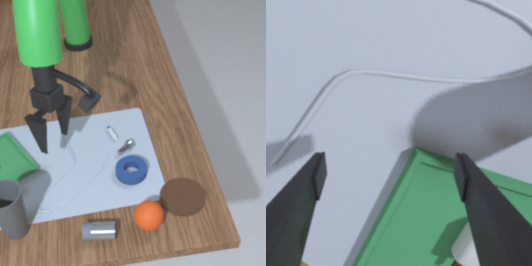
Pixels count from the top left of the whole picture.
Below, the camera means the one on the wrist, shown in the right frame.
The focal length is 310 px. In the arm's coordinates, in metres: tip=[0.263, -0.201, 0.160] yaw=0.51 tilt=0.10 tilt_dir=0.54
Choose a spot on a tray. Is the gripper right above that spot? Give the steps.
Tray: at (440, 214)
Spot straight below the gripper: (379, 102)
Offset right in the picture ≈ 0.053 m
Offset up in the picture ≈ -0.110 m
Picture right, in the arm's axes = (cos(yaw), sin(yaw)) = (cos(0.51), sin(0.51)) = (0.873, 0.488)
Picture up, in the arm's axes = (-sin(yaw), cos(yaw)) = (-0.488, 0.873)
Move = offset right × picture right + offset up × picture up = 0.053 × (0.873, 0.488) + (-0.110) × (-0.488, 0.873) = (0.100, -0.070) m
New position = tip + move = (0.263, -0.201) + (0.100, -0.070) = (0.363, -0.271) m
Length of the move = √(0.100² + (-0.070)²) = 0.122 m
Lined up (within 0.02 m)? 0.122 ≥ 0.02, so no
